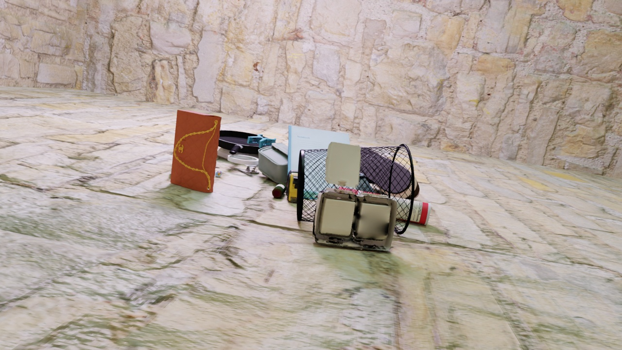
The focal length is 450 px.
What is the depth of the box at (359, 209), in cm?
79.7
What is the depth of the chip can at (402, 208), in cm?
103.7
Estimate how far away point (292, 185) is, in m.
1.043
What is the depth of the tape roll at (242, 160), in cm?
130.7
